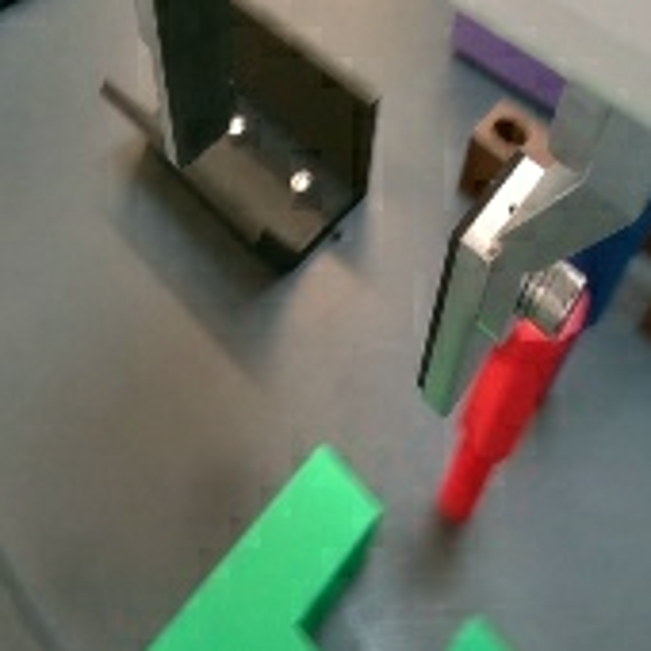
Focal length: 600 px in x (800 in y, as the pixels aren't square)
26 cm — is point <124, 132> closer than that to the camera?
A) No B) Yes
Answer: A) No
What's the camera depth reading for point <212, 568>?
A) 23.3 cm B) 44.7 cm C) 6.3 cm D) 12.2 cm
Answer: A) 23.3 cm
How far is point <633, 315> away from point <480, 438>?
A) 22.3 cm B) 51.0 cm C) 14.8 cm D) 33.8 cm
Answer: C) 14.8 cm
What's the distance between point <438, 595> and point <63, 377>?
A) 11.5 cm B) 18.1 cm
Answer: B) 18.1 cm
